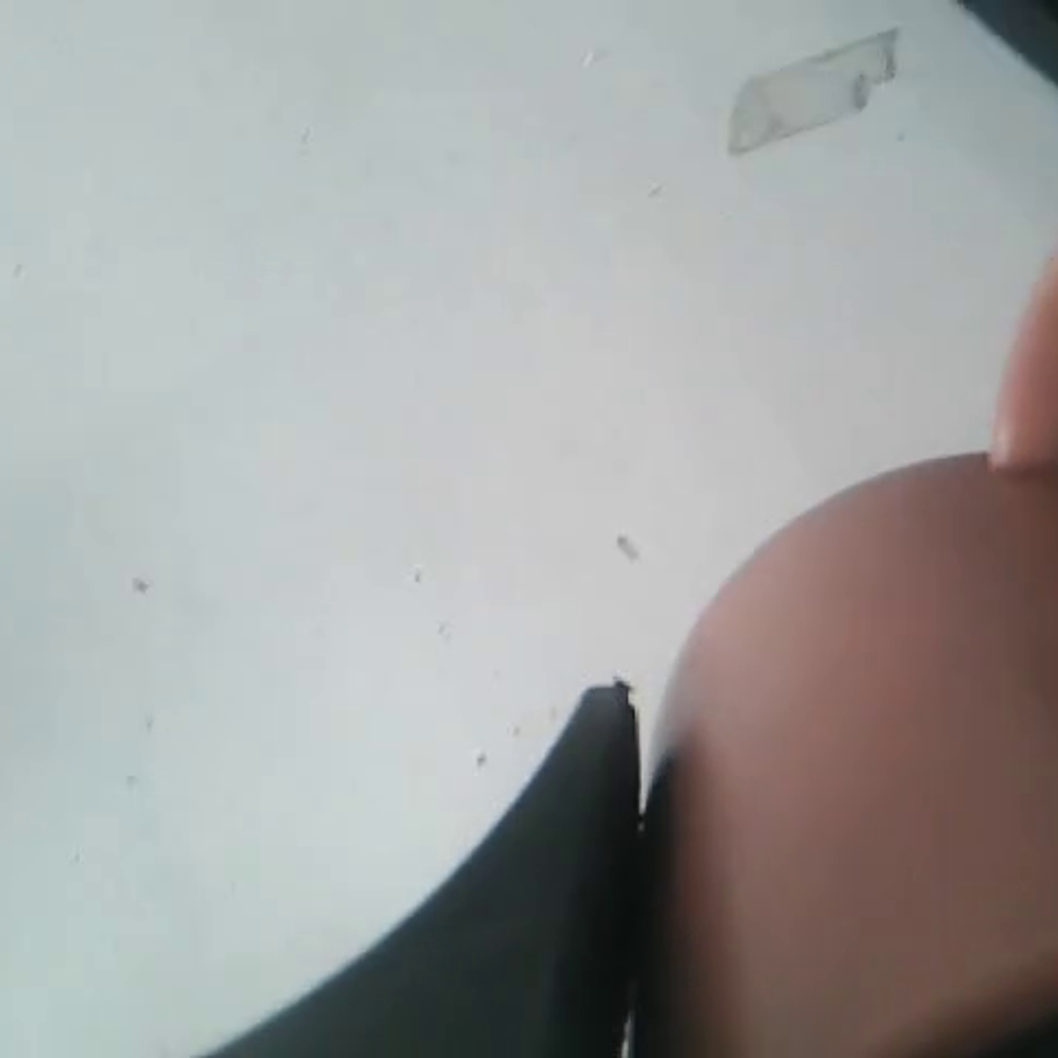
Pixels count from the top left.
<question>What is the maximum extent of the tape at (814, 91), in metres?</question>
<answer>0.048 m</answer>
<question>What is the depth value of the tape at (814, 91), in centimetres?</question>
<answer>30.3 cm</answer>
